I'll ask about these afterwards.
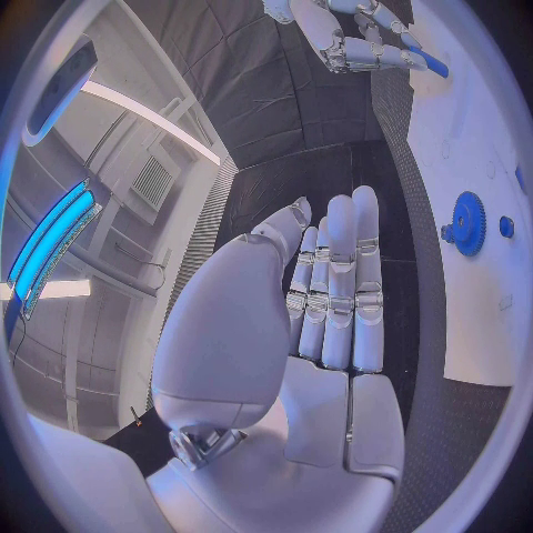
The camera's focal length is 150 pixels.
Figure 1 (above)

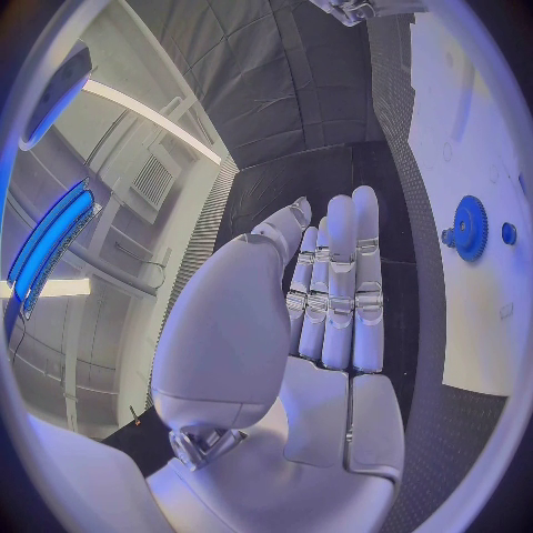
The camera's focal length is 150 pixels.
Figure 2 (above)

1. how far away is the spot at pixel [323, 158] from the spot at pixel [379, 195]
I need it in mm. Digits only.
460
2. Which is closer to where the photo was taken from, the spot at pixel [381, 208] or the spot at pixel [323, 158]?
spot at pixel [381, 208]
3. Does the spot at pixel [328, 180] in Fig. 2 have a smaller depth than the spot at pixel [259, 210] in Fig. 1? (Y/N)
Y
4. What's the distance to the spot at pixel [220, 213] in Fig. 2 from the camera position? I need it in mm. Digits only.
1249
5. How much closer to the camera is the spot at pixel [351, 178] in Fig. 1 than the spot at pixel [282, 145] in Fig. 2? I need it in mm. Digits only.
277
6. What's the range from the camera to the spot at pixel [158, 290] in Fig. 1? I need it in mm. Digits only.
1308
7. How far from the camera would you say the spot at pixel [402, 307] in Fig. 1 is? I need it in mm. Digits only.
525
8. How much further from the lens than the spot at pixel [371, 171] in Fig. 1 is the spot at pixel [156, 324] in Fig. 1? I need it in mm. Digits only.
403
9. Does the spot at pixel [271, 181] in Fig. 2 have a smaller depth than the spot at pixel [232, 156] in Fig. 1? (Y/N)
Y
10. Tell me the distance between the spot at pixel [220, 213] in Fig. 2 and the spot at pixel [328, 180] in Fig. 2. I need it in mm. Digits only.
906
